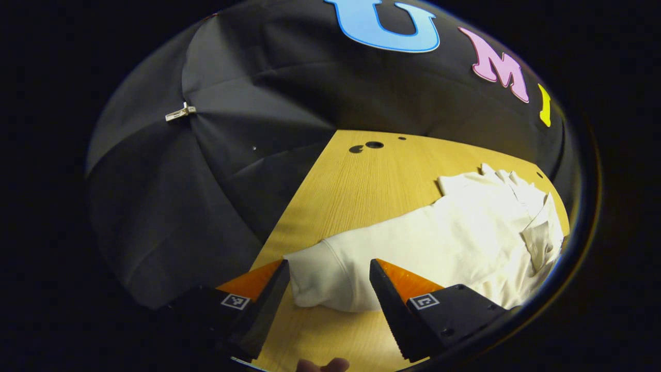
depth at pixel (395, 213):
24.9 cm.
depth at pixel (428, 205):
25.1 cm.
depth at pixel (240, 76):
35.8 cm.
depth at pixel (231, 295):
6.4 cm.
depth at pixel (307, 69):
37.0 cm.
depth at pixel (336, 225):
24.2 cm.
